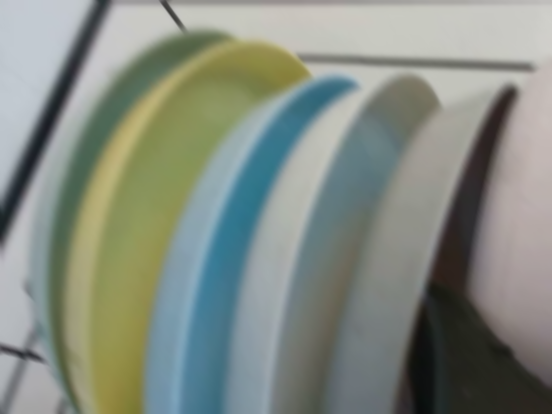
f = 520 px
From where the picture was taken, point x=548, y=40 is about 33.8 cm away.
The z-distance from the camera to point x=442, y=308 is 9.8 cm.
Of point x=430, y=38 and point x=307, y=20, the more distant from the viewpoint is point x=307, y=20.
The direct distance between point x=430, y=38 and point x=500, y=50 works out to 5.0 cm.
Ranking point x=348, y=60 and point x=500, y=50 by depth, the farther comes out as point x=348, y=60.
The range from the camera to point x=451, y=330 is 8.8 cm.
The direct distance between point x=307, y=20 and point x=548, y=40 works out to 18.5 cm.
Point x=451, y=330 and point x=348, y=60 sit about 34.4 cm from each other.
